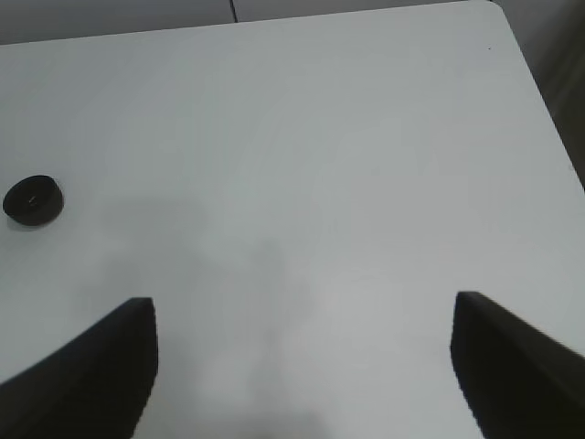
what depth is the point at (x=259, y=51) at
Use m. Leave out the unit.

0.550

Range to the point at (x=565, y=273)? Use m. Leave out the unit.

0.369

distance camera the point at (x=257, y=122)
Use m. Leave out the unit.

0.486

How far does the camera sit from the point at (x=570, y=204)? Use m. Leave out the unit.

0.405

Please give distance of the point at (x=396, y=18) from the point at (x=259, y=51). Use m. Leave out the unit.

0.175

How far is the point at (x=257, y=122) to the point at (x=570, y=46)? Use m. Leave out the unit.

0.530

